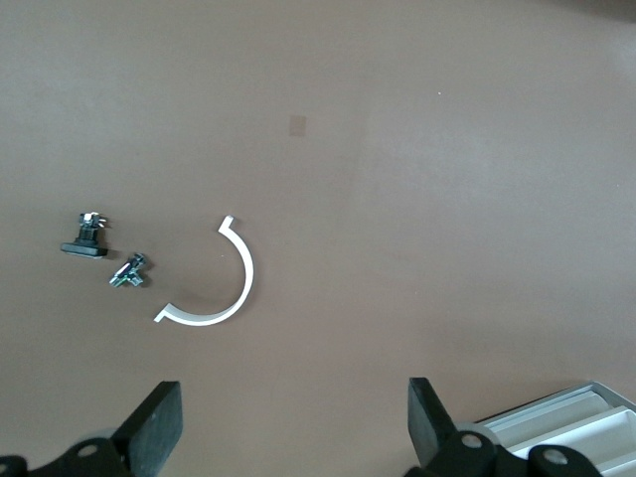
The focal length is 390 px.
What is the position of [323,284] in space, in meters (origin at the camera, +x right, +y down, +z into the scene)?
(0.004, 0.065, 0.604)

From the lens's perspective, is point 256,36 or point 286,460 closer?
point 256,36

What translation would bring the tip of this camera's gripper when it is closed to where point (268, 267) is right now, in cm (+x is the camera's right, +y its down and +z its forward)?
(-7.0, -2.4, 43.1)

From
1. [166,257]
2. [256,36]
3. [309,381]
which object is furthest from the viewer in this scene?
[309,381]

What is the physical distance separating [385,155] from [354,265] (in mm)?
174

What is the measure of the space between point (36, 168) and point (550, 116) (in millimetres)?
765

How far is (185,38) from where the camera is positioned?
53.5cm

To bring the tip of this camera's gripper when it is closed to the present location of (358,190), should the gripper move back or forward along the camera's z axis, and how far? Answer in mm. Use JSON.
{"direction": "forward", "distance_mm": 418}

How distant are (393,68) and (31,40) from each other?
50.4cm

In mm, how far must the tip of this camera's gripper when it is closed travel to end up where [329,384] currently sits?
498

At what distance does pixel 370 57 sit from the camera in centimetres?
55.1

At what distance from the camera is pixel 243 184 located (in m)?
0.573

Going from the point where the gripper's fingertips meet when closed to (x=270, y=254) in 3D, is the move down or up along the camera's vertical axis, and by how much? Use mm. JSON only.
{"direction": "up", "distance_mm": 44}

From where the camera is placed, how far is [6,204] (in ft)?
1.837

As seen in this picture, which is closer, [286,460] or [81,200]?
[81,200]

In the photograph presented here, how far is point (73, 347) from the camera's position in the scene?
599 millimetres

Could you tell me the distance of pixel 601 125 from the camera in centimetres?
58.3

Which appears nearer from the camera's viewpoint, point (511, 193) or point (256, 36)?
point (256, 36)

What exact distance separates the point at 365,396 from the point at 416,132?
429 mm

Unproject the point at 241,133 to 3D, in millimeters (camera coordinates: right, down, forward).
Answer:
(-115, -159, 560)

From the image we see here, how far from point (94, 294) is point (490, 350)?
2.093ft

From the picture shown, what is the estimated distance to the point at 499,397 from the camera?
0.650 meters

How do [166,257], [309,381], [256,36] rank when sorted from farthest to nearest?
[309,381] → [166,257] → [256,36]

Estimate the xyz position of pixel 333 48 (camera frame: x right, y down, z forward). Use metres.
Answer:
(0.018, -0.278, 0.547)

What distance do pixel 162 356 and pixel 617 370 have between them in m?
0.760

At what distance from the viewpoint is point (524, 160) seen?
1.925ft

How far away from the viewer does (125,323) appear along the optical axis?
0.598 meters
